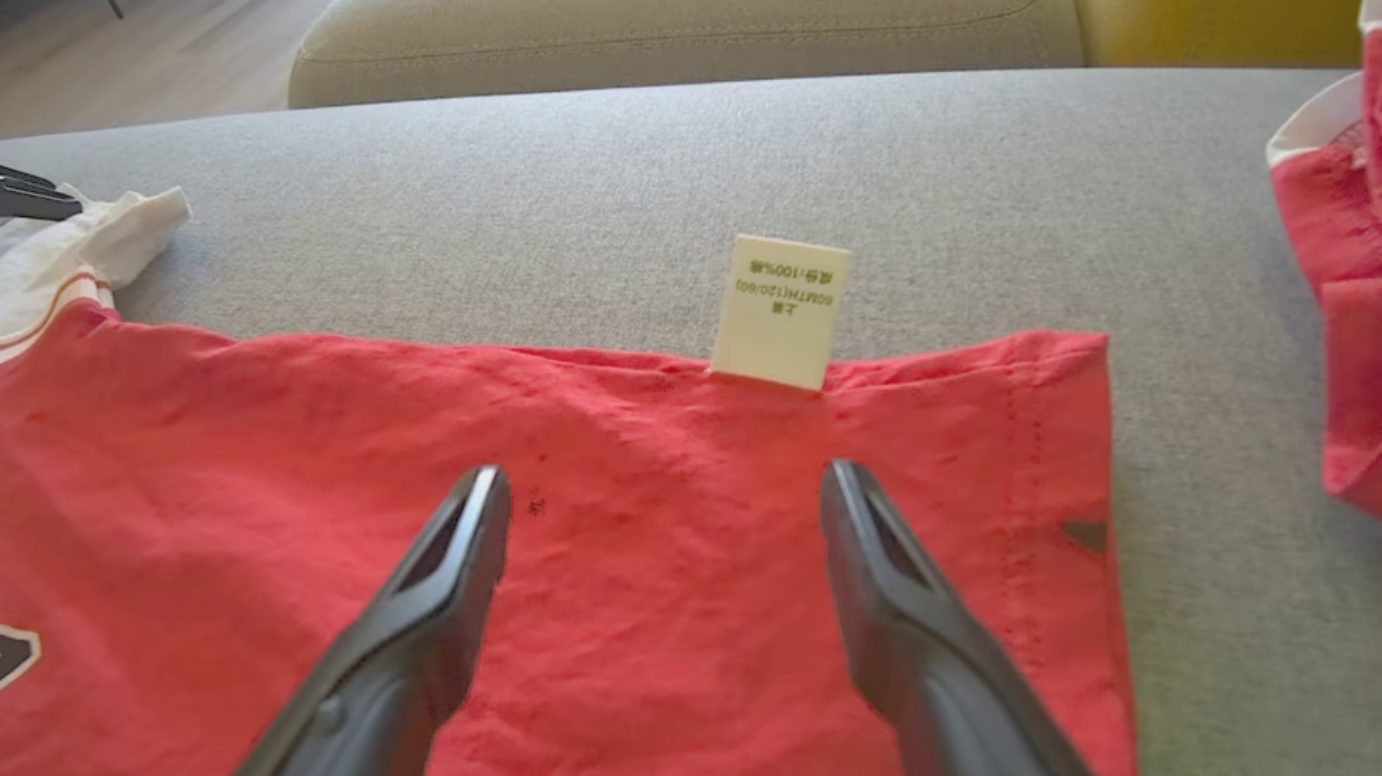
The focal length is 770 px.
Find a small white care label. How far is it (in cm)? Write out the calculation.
Position in the image: (781, 312)
Endpoints: (767, 380), (795, 242)
Apparent size = sqrt((795 - 767)^2 + (380 - 242)^2) = 141 px
Physical size: about 3.1 cm
Distance from the camera = focal length * physical size / apparent size = 770 * 3.1 / 141 = 16.9 cm
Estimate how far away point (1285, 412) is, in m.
0.161
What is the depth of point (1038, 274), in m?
0.201
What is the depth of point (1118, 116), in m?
0.261
